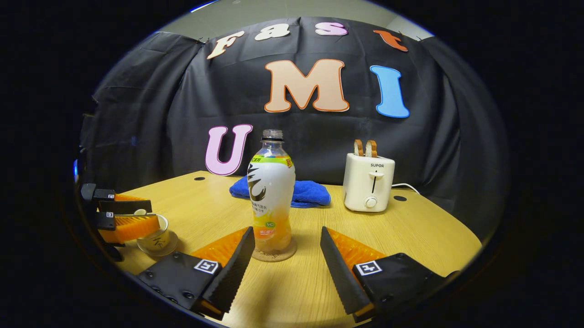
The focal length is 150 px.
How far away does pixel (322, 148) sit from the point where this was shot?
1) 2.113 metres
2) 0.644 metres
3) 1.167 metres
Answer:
2
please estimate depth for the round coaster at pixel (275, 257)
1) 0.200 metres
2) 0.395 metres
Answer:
1
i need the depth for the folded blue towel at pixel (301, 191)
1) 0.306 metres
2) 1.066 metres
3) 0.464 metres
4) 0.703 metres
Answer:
3
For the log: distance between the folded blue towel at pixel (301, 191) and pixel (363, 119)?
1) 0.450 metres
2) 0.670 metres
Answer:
1
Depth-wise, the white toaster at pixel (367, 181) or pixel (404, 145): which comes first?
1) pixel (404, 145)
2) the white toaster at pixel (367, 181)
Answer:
2
